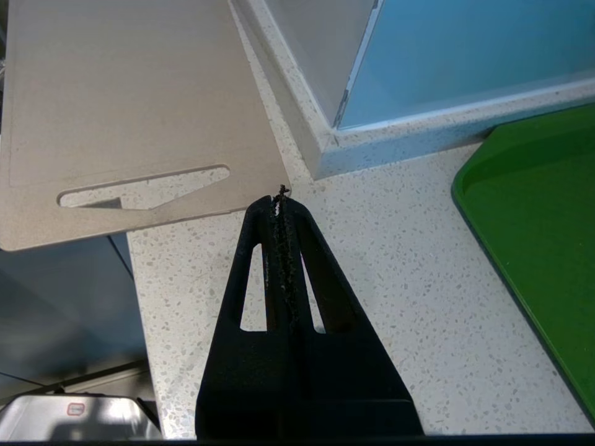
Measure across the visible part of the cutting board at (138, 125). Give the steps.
Real size ≈ 25.7 cm
Opposite edges: (2, 125), (269, 125)
Size in pixels = 269 − 2 = 267 px
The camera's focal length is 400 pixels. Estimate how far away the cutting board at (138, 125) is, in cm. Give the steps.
Distance from the camera = focal length × real size / size in pixels = 400 × 25.7 / 267 = 38.5 cm
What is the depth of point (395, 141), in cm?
34.5
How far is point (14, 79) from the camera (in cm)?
40.8
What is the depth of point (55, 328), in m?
0.648
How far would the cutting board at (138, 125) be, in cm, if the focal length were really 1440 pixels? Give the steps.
Distance from the camera = focal length × real size / size in pixels = 1440 × 25.7 / 267 = 138.6 cm
